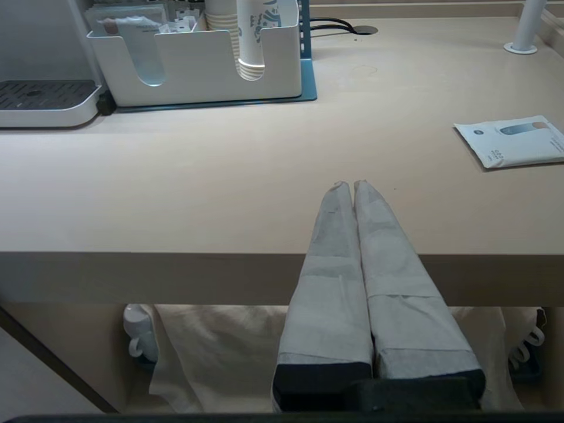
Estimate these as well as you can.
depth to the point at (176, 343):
730 millimetres.
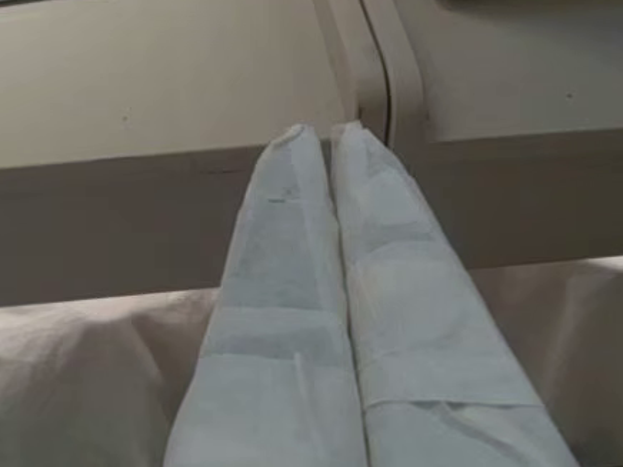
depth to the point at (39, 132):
420 millimetres.
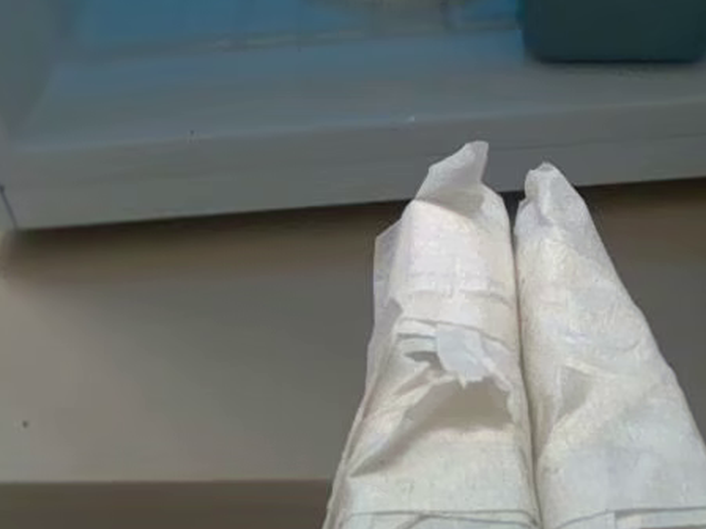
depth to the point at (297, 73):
425 millimetres.
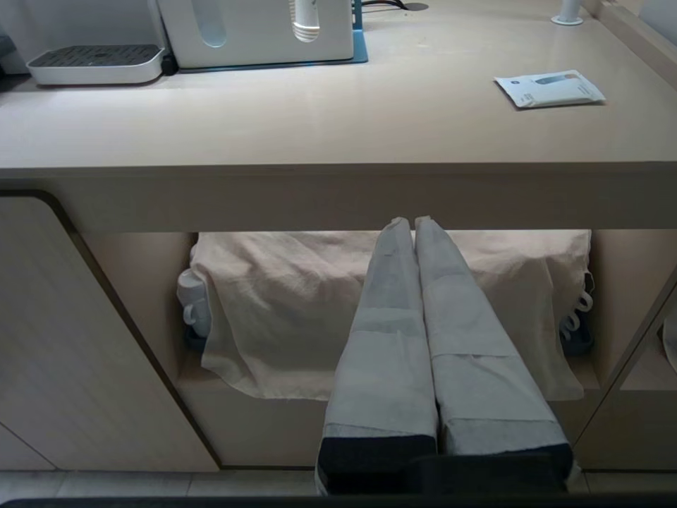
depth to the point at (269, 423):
974 millimetres.
